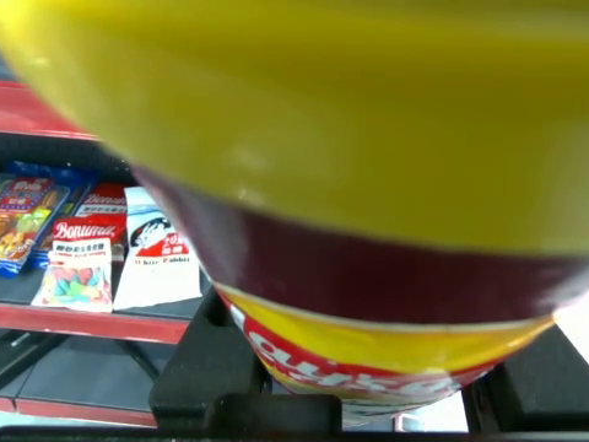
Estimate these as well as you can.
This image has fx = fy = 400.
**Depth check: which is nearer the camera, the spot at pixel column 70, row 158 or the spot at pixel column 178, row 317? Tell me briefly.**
The spot at pixel column 178, row 317 is closest.

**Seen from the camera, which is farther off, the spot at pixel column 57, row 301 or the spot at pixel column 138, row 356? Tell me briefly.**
I think the spot at pixel column 138, row 356.

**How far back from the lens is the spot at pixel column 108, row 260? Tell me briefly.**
Approximately 688 millimeters.

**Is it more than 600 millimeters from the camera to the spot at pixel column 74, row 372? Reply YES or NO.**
YES

